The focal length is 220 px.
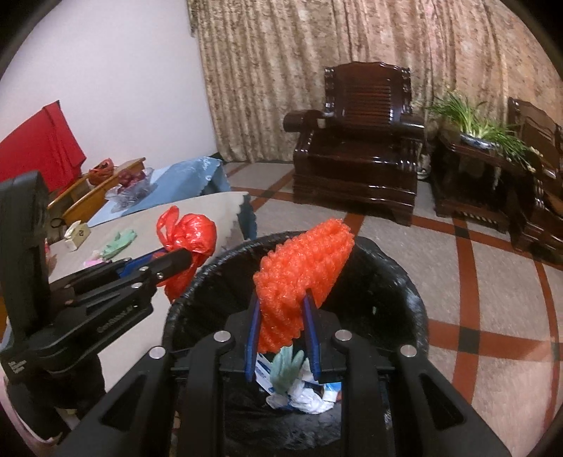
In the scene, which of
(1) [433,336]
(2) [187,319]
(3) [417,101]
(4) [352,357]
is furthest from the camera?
(3) [417,101]

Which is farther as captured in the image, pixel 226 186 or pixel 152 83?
pixel 152 83

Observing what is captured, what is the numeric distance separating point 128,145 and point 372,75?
2195 mm

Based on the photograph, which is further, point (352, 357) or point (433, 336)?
point (433, 336)

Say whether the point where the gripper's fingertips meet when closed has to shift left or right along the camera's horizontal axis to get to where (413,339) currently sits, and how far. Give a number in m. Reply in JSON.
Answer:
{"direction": "right", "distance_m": 0.148}

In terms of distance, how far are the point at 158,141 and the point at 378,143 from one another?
6.742 feet

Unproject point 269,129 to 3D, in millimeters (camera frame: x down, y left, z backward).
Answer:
(-1188, 131, -2107)

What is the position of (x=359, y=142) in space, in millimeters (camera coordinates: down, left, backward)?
(-716, -571, -1400)

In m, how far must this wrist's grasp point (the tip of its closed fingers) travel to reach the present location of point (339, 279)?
0.23

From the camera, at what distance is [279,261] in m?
0.13

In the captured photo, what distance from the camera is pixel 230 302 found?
0.36m

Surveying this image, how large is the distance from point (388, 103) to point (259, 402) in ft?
5.95

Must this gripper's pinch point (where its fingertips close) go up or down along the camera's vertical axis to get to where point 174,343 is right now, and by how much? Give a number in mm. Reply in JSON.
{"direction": "down", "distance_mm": 99}

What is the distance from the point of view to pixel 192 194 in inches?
35.27

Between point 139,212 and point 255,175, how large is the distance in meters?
1.53

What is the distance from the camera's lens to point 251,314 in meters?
0.10

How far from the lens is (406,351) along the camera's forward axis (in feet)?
0.21

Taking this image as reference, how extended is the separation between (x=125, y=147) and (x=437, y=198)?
259.7 centimetres

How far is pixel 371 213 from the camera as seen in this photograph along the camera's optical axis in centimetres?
126.3

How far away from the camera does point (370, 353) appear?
0.216ft

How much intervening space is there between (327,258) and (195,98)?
108.14 inches

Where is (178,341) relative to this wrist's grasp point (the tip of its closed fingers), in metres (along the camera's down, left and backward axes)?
(0.100, 0.139, -0.113)

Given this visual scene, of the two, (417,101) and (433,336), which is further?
(417,101)

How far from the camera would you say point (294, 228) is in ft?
4.18

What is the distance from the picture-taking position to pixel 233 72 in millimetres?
1794

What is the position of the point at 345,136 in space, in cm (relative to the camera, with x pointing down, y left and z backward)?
(-81.7, -50.9, -152.7)

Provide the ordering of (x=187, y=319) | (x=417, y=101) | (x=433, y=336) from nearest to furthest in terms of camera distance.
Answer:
(x=187, y=319)
(x=433, y=336)
(x=417, y=101)
